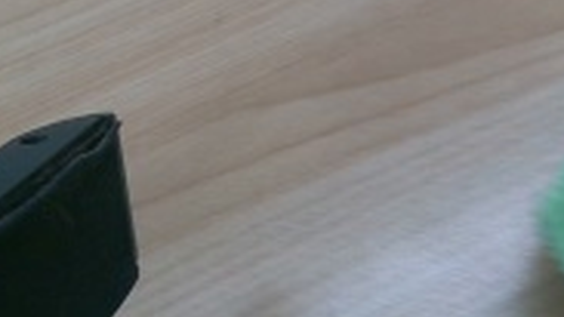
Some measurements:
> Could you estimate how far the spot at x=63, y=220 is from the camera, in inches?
It's 3.1 in away.
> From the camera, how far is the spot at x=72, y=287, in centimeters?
It's roughly 8.0 cm from the lens.
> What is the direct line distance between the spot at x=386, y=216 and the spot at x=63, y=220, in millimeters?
The distance is about 69 mm.
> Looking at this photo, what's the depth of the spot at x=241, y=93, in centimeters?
The spot at x=241, y=93 sits about 15.2 cm away.
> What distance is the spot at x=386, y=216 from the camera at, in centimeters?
13.1 cm, roughly.
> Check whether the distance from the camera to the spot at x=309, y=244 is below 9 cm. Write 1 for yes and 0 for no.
0
